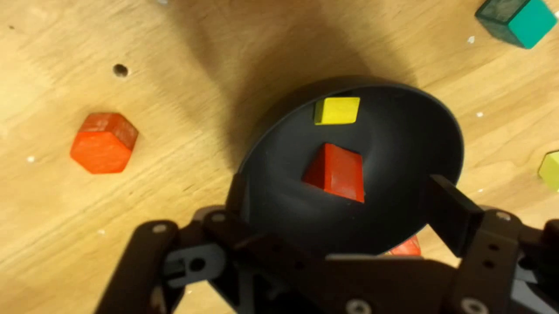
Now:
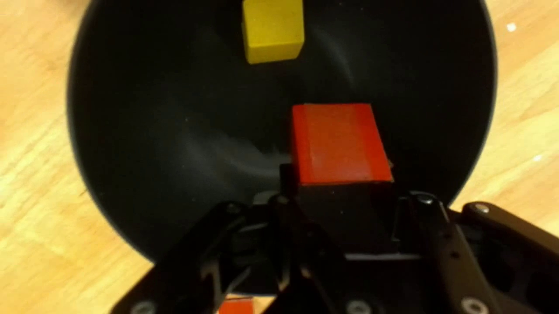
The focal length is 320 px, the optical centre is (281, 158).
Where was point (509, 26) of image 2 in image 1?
[478, 113]
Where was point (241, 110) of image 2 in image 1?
[301, 150]
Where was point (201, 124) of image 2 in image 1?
[274, 155]
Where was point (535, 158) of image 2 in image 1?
[479, 190]
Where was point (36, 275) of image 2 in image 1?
hidden
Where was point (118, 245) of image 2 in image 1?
hidden
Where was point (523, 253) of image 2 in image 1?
on the gripper
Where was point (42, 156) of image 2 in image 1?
[167, 165]
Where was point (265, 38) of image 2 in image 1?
[333, 120]
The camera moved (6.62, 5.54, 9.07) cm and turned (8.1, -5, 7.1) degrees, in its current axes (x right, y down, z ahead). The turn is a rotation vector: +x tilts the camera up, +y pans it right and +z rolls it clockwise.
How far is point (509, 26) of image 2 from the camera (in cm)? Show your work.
In image 1: (478, 113)
Lens distortion: small
Corrected for the turn = (478, 113) rotated by (-8.1, 5, -7.1) degrees = (510, 130)
Parallax in y = 130 - 26 = 104 px
Pixels from centre = 130 - 158 = -28 px
Depth = (focal length * move down - pixels from centre * move ahead) / parallax = (320 * 5.54 - (-28) * 9.07) / 104 = (1772.8 - (-253.96)) / 104 = 2026.76 / 104 = 19.5 cm
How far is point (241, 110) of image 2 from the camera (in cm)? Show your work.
In image 1: (301, 150)
Lens distortion: small
Corrected for the turn = (301, 150) rotated by (-8.1, 5, -7.1) degrees = (331, 191)
Parallax in x = 331 - 241 = 90 px
Pixels from centre = 331 - 281 = 50 px
Depth = (focal length * move right - pixels from centre * move ahead) / parallax = (320 * 6.62 - 50 * 9.07) / 90 = (2118.4 - 453.5) / 90 = 1664.9 / 90 = 18.5 cm
